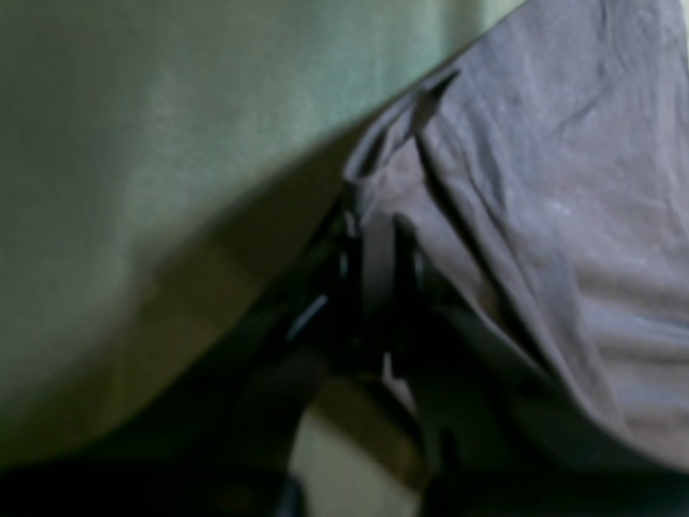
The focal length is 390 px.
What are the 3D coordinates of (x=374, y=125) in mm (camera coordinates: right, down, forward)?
(12, -54, 160)

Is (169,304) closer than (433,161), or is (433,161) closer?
(169,304)

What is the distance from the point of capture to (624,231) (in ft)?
0.758

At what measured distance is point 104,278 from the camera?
0.121 metres

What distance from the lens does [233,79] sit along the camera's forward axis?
13.7 centimetres

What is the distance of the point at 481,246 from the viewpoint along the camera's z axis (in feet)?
0.560

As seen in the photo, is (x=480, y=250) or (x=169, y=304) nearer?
(x=169, y=304)

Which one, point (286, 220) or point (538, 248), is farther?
point (538, 248)

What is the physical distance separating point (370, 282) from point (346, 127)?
0.083m

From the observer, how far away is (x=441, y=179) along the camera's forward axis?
6.38 inches

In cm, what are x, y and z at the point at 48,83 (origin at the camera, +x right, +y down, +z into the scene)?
(-8.4, -5.0, 11.4)

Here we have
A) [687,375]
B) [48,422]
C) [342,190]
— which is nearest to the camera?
[48,422]

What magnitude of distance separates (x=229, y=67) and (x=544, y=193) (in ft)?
0.513

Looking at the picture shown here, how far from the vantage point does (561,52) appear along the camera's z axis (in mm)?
204

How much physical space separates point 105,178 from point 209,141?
33 millimetres

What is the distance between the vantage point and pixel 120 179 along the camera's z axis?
0.123 m

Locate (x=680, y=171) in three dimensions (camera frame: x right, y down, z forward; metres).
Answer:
(0.241, -0.062, 0.266)

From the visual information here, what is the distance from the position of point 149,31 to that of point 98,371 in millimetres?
106

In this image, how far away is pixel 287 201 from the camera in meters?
0.147

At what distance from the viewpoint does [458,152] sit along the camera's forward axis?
0.167 meters

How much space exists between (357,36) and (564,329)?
17.2 centimetres

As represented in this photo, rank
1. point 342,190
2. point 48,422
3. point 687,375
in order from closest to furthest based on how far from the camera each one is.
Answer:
1. point 48,422
2. point 342,190
3. point 687,375

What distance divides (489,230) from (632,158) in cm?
14.0
